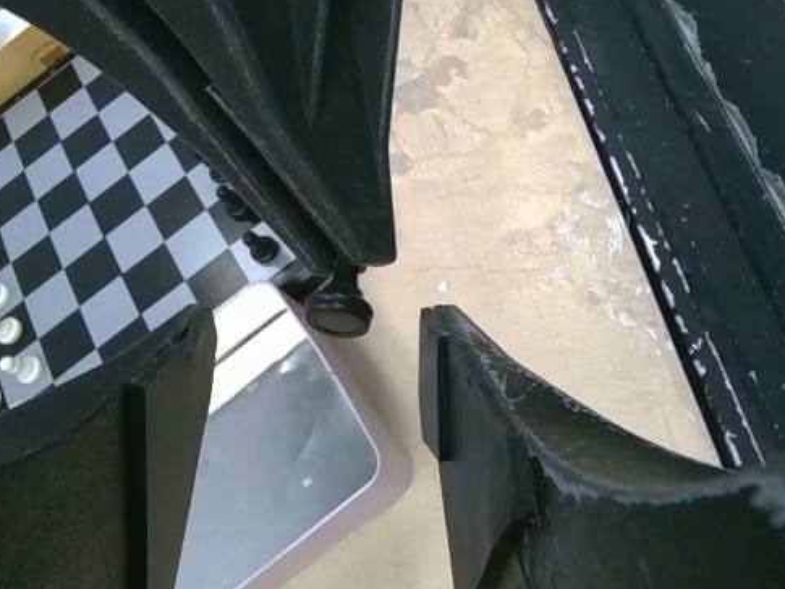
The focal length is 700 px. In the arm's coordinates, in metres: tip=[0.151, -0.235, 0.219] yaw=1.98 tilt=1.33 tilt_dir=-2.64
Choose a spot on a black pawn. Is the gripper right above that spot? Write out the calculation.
Black pawn: pixel (339, 306)
Going straight down, the gripper lands at: (340, 338)
Error right in the image ≈ 0.001 m
Error up in the image ≈ 0.006 m
Image right, in the arm's axes = (cos(yaw), sin(yaw)) = (cos(1.98), sin(1.98)) = (-0.398, 0.917)
Image up, in the arm's axes = (-sin(yaw), cos(yaw)) = (-0.917, -0.398)
Move = error right × image right + error up × image up = 0.001 × (-0.398, 0.917) + 0.006 × (-0.917, -0.398) = (-0.006, -0.001) m
Target = tip + move = (0.151, -0.235) + (-0.006, -0.001) = (0.145, -0.236) m
Length of the move = √((-0.006)² + (-0.001)²) = 0.006 m
Lined up (within 0.02 m)? 0.006 < 0.02, so yes
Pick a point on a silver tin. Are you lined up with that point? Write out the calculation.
Silver tin: pixel (288, 461)
Going straight down, the gripper lands at: (340, 338)
Error right in the image ≈ -0.107 m
Error up in the image ≈ 0.003 m
Image right, in the arm's axes = (cos(yaw), sin(yaw)) = (cos(1.98), sin(1.98)) = (-0.398, 0.917)
Image up, in the arm's axes = (-sin(yaw), cos(yaw)) = (-0.917, -0.398)
Move = error right × image right + error up × image up = -0.107 × (-0.398, 0.917) + 0.003 × (-0.917, -0.398) = (0.040, -0.099) m
Target = tip + move = (0.151, -0.235) + (0.040, -0.099) = (0.191, -0.334) m
Length of the move = √(0.040² + (-0.099)²) = 0.107 m
Lined up (within 0.02 m)? 0.107 ≥ 0.02, so no
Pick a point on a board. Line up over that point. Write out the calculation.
Board: pixel (89, 216)
Going straight down, the gripper lands at: (340, 338)
Error right in the image ≈ -0.244 m
Error up in the image ≈ 0.154 m
Image right, in the arm's axes = (cos(yaw), sin(yaw)) = (cos(1.98), sin(1.98)) = (-0.398, 0.917)
Image up, in the arm's axes = (-sin(yaw), cos(yaw)) = (-0.917, -0.398)
Move = error right × image right + error up × image up = -0.244 × (-0.398, 0.917) + 0.154 × (-0.917, -0.398) = (-0.044, -0.285) m
Target = tip + move = (0.151, -0.235) + (-0.044, -0.285) = (0.107, -0.520) m
Length of the move = √((-0.044)² + (-0.285)²) = 0.288 m
Lined up to begin with (within 0.02 m)? 0.288 ≥ 0.02, so no
